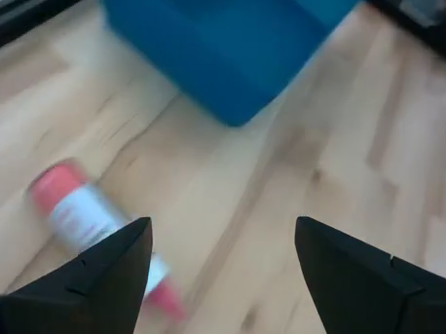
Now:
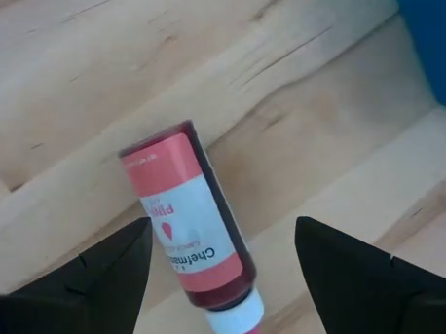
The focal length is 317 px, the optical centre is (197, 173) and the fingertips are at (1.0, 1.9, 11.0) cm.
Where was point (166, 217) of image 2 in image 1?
[67, 218]
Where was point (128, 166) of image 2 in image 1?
[34, 194]
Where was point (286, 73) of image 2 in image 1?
[129, 133]
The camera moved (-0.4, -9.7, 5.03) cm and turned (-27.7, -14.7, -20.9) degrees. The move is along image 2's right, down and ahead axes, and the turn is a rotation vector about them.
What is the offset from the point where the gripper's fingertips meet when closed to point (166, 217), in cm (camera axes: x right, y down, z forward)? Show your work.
In image 1: (67, 218)
Lens distortion: small
Without the rotation = (67, 218) rotated by (27.7, 14.7, 20.9) degrees = (169, 28)
Disparity in y = 28 - 217 = -189 px
Pixels from centre = 28 - 173 = -145 px
Depth = (focal length · move down - pixels from centre · move ahead) / disparity = (317 · (-9.7) - (-145) · 5.03) / (-189) = (-3074.9 - (-729.35)) / (-189) = -2345.55 / (-189) = 12.4 cm
Right of the camera = (x - centre x) · depth / focal length = (166 - 197) · 12.4 / 317 = -1.2 cm
Down from the camera = (y - centre y) · depth / focal length = (217 - 173) · 12.4 / 317 = 1.7 cm
Offset = (right, down, depth) - fingertips = (-1.2, 1.7, 12.4) - (1.0, 1.9, 11.0) = (-2.2, -0.2, 1.4) cm
Between the fingers? maybe
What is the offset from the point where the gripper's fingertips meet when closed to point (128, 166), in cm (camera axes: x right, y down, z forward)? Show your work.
In image 1: (34, 194)
Lens distortion: small
Without the rotation = (34, 194) rotated by (27.7, 14.7, 20.9) degrees = (145, -9)
Disparity in y = -9 - 166 = -175 px
Pixels from centre = -9 - 173 = -182 px
Depth = (focal length · move down - pixels from centre · move ahead) / disparity = (317 · (-9.7) - (-182) · 5.03) / (-175) = (-3074.9 - (-915.46)) / (-175) = -2159.44 / (-175) = 12.3 cm
Right of the camera = (x - centre x) · depth / focal length = (128 - 197) · 12.3 / 317 = -2.7 cm
Down from the camera = (y - centre y) · depth / focal length = (166 - 173) · 12.3 / 317 = -0.3 cm
Offset = (right, down, depth) - fingertips = (-2.7, -0.3, 12.3) - (1.0, 1.9, 11.0) = (-3.7, -2.2, 1.3) cm
Between the fingers? no
